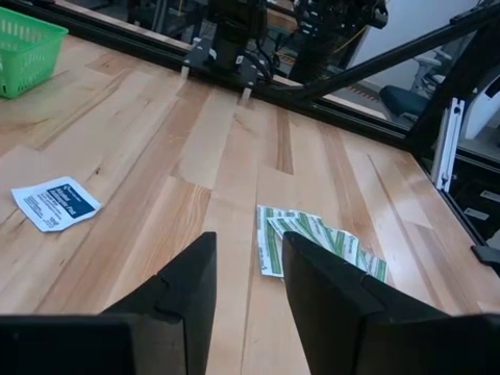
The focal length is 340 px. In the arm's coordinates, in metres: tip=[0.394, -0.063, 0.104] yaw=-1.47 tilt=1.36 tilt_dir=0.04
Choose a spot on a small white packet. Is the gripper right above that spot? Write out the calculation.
Small white packet: at (55, 202)
Spot straight below the gripper: below the picture
Offset right in the picture ≈ -0.111 m
Offset up in the picture ≈ 0.125 m
Picture right, in the arm's axes = (cos(yaw), sin(yaw)) = (cos(-1.47), sin(-1.47)) = (0.101, -0.995)
Picture up, in the arm's axes = (-sin(yaw), cos(yaw)) = (0.995, 0.101)
Move = offset right × picture right + offset up × picture up = -0.111 × (0.101, -0.995) + 0.125 × (0.995, 0.101) = (0.113, 0.123) m
New position = tip + move = (0.394, -0.063) + (0.113, 0.123) = (0.507, 0.060) m
Distance to move = √(0.113² + 0.123²) = 0.167 m
Lined up (within 0.02 m)? 0.167 ≥ 0.02, so no
